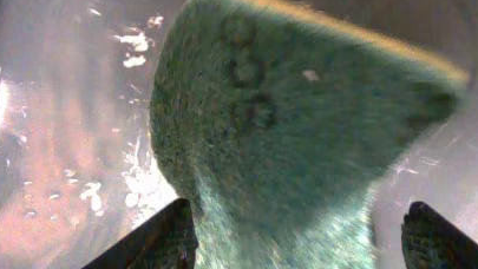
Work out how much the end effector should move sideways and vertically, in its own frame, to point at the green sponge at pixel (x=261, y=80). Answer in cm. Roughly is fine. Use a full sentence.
In gripper coordinates, pointing the fingers straight at the green sponge at pixel (x=261, y=80) calls for a shift of 1 centimetre left and 3 centimetres up.
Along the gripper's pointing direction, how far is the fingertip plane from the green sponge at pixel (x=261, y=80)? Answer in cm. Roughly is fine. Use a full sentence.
The approach depth from the fingertips to the green sponge at pixel (x=261, y=80) is about 2 centimetres.
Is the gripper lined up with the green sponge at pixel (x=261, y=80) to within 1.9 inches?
Yes
